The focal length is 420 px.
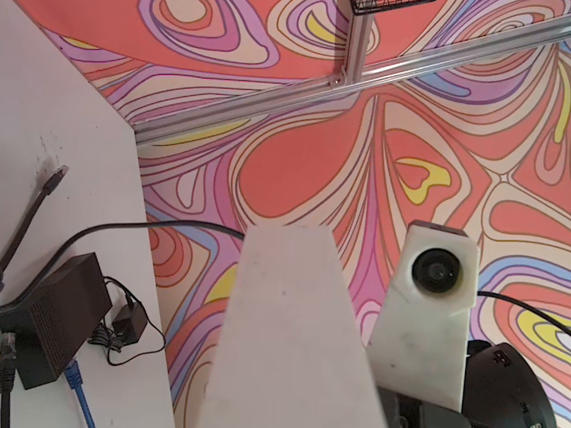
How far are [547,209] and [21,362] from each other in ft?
2.750

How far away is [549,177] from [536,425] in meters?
0.678

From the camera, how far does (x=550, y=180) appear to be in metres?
0.793

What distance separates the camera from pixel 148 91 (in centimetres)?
76.0

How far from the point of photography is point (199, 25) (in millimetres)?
649

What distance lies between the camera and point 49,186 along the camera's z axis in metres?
0.453

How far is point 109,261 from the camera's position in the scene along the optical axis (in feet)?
1.884

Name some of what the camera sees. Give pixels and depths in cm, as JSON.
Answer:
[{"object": "small black box", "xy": [59, 319], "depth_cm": 38.5}]

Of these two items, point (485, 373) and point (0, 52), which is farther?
point (0, 52)

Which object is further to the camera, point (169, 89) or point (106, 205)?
point (169, 89)

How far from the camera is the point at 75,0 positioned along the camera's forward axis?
1.789ft

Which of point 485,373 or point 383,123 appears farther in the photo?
point 383,123

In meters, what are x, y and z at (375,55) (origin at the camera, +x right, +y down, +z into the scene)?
(0.180, -0.295, 0.829)

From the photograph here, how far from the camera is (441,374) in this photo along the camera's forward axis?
20.3 cm

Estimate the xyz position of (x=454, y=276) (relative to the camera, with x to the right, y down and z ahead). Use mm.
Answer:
(76, 26, 189)

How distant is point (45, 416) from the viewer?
380 mm

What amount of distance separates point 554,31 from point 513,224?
0.395 meters

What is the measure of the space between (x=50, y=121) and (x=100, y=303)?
21.3cm
